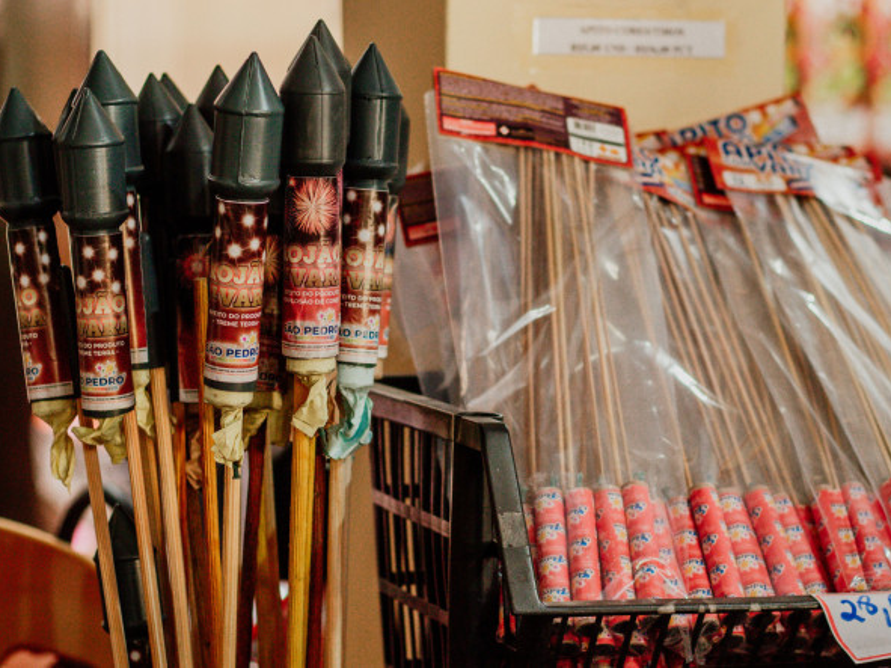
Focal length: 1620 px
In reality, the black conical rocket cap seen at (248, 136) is 38mm wide.
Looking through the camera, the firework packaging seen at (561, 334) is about 1202mm away.
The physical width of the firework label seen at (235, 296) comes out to 32mm.
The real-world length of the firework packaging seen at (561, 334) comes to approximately 452mm.
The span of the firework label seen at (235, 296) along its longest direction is 114mm.
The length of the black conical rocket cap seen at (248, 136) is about 86mm.
